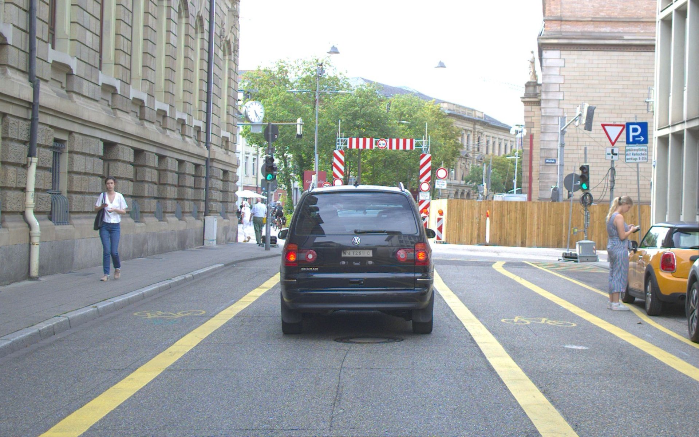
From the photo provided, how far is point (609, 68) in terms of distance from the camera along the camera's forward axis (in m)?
58.9

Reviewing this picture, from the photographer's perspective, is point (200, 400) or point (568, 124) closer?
point (200, 400)

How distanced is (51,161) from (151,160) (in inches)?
389

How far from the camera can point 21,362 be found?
12.4m

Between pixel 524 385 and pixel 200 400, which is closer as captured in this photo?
pixel 200 400

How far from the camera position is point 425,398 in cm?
994

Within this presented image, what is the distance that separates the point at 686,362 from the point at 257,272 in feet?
52.4

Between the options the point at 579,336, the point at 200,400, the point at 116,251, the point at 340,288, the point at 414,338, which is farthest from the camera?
the point at 116,251

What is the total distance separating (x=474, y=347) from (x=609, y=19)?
157ft

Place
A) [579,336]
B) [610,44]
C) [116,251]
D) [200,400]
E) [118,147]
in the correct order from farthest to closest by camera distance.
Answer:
1. [610,44]
2. [118,147]
3. [116,251]
4. [579,336]
5. [200,400]

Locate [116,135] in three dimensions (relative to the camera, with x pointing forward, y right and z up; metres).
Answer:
(26.97, -4.98, 1.69)

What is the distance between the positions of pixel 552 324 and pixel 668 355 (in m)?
3.13

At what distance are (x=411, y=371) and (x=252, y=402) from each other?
2.26 meters

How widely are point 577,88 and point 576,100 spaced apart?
0.58 m

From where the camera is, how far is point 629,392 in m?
10.8

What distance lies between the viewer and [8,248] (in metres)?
19.2

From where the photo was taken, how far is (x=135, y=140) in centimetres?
2894

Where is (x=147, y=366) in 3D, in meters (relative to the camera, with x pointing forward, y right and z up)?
(11.96, -1.92, -1.45)

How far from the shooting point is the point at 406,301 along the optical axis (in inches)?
532

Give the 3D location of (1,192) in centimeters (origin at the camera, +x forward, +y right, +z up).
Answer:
(1980, -549, 34)

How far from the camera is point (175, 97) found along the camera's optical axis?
35.0 m

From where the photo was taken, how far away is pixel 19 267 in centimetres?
1982

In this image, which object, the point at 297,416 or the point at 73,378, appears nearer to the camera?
the point at 297,416
